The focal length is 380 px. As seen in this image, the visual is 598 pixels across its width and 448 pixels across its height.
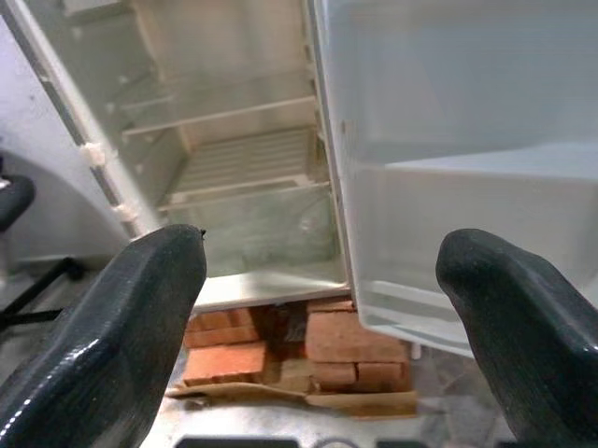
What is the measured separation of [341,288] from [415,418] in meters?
0.323

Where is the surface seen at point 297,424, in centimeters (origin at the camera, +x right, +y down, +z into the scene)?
(-0.4, 45.4, 85.4)

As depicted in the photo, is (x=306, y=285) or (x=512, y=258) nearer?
(x=512, y=258)

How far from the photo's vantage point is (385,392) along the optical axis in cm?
83.0

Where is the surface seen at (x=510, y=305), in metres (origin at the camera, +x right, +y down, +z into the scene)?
(0.041, 0.016, 0.073)

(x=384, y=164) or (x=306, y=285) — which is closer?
(x=384, y=164)

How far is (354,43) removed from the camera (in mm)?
413

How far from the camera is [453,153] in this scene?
477 millimetres

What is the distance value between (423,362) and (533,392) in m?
0.940

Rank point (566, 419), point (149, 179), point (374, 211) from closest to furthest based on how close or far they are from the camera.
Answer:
point (566, 419), point (374, 211), point (149, 179)

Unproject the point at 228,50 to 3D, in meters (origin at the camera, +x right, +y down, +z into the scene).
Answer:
(-0.162, -0.394, 0.868)

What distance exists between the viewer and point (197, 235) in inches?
3.89

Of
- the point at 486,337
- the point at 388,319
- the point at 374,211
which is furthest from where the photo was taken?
the point at 388,319

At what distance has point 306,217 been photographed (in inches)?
32.94

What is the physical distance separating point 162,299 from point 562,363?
0.070 metres

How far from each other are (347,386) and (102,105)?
750 millimetres

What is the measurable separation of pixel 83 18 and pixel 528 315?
0.791 metres

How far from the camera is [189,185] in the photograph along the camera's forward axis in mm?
834

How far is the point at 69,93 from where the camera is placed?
602mm

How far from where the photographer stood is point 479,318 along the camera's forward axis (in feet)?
0.279

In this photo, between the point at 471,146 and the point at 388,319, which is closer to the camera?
the point at 471,146

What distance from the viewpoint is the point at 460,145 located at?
0.470 m

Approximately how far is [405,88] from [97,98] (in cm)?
52.0
